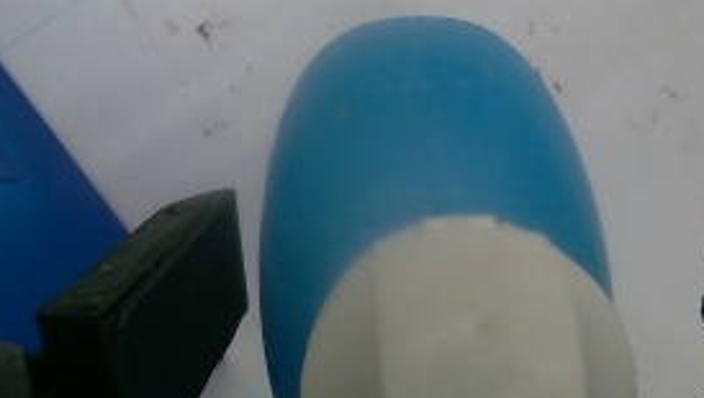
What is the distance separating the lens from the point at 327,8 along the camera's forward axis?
23.8 centimetres

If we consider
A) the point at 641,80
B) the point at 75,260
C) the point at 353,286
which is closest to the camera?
the point at 353,286

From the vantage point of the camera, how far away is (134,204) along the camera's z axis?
246 mm

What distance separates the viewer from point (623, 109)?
234mm

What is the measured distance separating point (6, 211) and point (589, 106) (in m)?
0.220

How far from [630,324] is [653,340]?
0.042ft

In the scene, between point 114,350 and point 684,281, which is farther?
point 684,281

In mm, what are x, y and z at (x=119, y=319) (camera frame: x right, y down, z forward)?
(-26, 14, 67)

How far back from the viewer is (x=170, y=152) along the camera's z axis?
0.244m

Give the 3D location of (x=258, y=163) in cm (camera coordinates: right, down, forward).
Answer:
(-3.9, -1.5, 24.3)

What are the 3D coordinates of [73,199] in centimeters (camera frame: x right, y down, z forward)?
(-10.4, 0.0, 22.4)

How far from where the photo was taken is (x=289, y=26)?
23.9cm

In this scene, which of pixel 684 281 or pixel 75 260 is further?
pixel 684 281

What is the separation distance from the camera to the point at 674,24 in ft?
0.755

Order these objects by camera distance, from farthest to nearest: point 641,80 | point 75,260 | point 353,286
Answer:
1. point 641,80
2. point 75,260
3. point 353,286

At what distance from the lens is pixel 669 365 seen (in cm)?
23.8

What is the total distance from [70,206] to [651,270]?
0.784ft

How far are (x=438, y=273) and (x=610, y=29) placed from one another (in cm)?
22.4

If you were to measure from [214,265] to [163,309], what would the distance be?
17mm

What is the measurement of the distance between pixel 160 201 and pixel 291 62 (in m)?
0.080

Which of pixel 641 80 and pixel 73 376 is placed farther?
pixel 641 80

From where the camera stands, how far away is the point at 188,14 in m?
0.241

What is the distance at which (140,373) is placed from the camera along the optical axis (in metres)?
0.071
